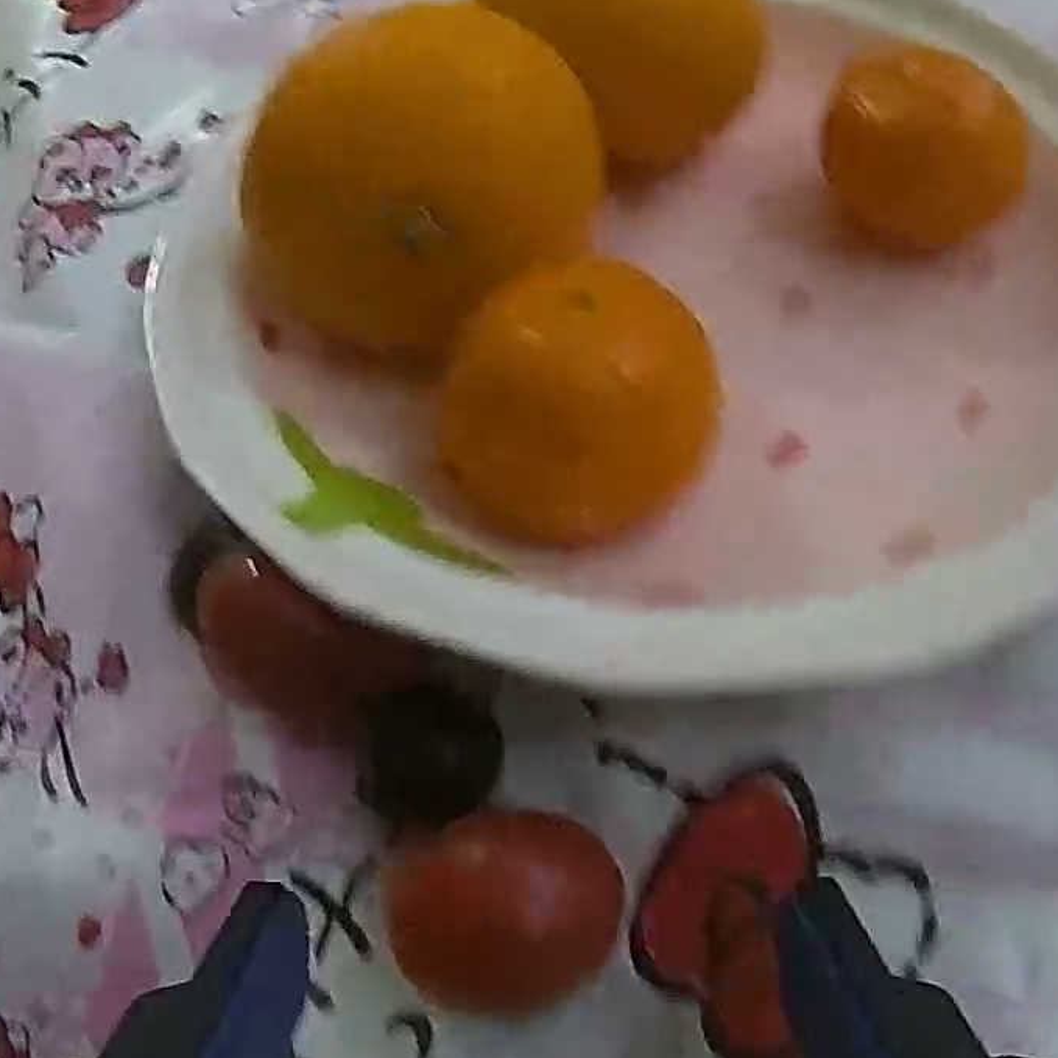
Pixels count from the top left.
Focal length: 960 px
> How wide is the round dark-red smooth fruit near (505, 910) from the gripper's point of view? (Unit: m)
Around 0.033 m.
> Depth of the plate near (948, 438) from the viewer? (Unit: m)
Around 0.153 m.
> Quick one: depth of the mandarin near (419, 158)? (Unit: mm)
Around 131 mm.
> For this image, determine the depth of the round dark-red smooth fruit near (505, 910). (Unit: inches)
Around 4.9 in.
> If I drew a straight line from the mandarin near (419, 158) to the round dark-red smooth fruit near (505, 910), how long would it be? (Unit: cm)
Around 11.0 cm.
